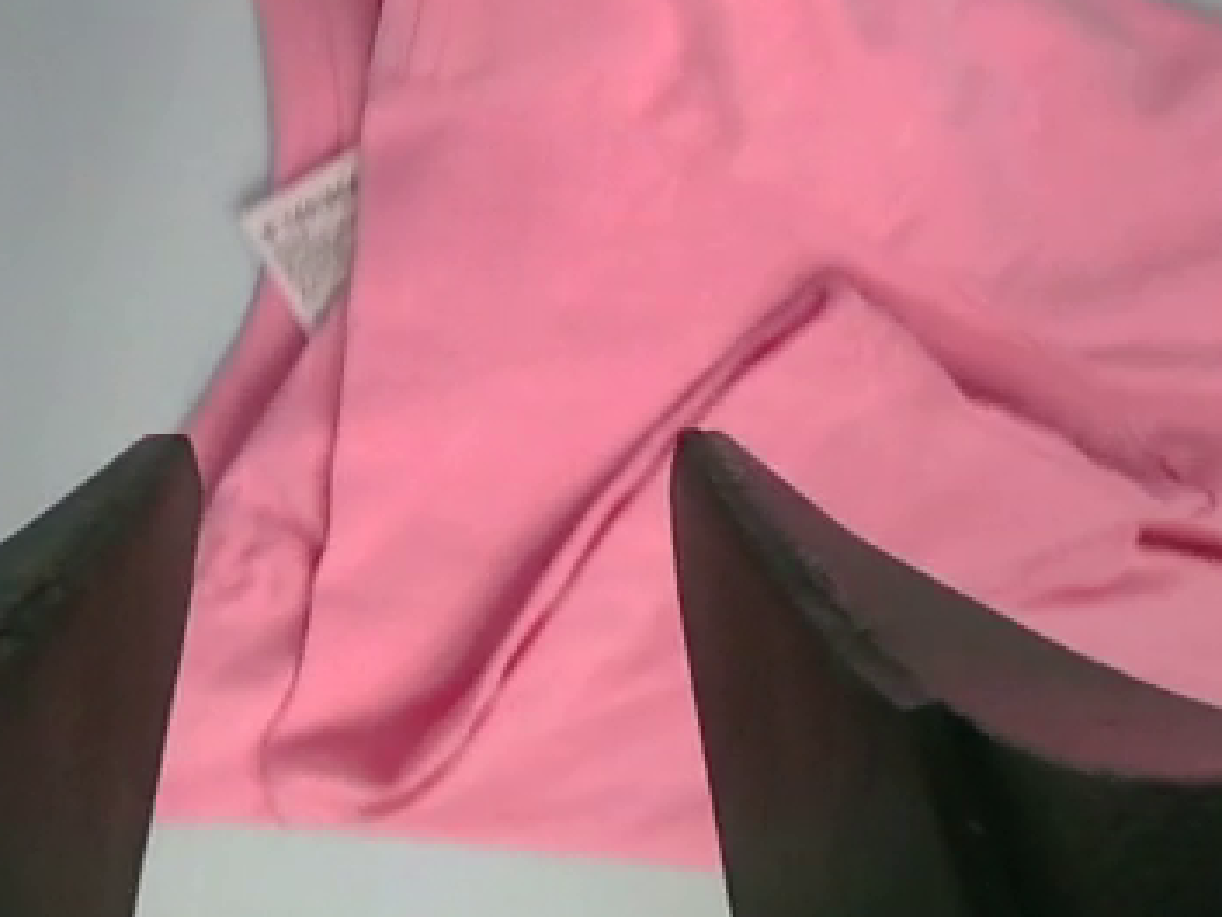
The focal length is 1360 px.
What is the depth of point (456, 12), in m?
0.246
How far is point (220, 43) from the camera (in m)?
0.269
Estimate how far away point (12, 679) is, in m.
0.087
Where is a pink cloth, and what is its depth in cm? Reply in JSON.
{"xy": [1116, 310], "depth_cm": 29.3}
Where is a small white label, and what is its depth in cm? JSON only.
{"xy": [300, 227], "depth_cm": 27.5}
